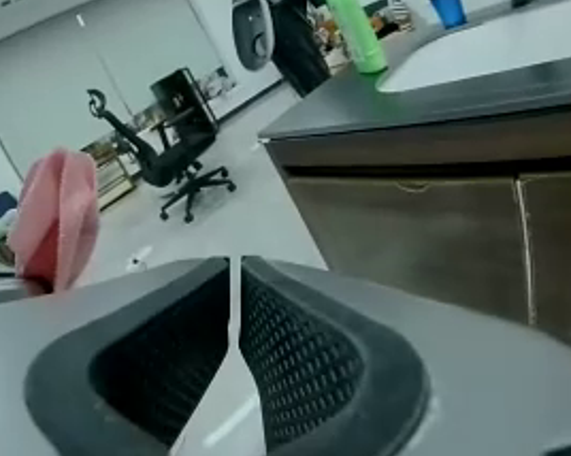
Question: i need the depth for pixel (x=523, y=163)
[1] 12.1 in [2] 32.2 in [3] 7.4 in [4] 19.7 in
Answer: 1

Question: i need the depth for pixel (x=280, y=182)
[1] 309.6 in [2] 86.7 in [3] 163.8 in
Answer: 2

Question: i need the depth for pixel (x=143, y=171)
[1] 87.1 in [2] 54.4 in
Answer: 1

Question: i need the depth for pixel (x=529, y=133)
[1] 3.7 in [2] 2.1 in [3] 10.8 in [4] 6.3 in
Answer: 3

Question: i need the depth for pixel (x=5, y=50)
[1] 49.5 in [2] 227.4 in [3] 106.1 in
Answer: 3

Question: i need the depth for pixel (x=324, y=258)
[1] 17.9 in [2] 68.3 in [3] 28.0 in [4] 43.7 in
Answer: 3

